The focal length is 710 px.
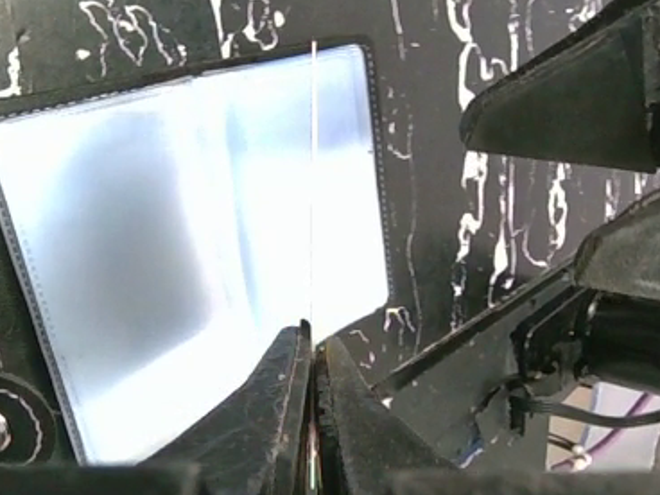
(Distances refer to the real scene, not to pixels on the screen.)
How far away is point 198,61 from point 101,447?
0.108m

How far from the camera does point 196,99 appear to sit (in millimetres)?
192

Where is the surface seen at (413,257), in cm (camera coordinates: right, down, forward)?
(3.6, 0.4, 30.3)

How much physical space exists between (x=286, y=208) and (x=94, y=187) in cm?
7.0

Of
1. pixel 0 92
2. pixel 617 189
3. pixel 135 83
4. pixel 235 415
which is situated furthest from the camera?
pixel 617 189

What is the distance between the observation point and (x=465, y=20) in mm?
312

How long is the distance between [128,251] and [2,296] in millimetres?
33

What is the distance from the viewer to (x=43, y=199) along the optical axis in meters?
0.159

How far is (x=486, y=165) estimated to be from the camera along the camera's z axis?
1.135ft

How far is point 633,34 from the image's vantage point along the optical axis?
0.633 feet

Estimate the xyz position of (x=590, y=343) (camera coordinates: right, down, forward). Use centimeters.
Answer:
(16.7, 6.1, 44.9)

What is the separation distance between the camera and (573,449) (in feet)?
1.602

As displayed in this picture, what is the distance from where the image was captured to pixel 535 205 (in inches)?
15.66

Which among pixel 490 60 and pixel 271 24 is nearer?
pixel 271 24

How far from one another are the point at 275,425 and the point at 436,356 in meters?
0.251

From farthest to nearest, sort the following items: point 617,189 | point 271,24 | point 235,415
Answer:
1. point 617,189
2. point 271,24
3. point 235,415

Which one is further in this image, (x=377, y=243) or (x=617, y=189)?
(x=617, y=189)

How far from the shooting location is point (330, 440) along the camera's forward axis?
90 millimetres

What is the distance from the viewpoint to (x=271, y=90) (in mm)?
213

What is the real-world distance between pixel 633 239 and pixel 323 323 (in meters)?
0.126

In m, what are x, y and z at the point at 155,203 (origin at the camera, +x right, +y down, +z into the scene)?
(-0.046, -0.011, 0.185)

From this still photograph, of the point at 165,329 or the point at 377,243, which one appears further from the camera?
the point at 377,243

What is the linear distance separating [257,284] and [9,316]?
0.077 meters
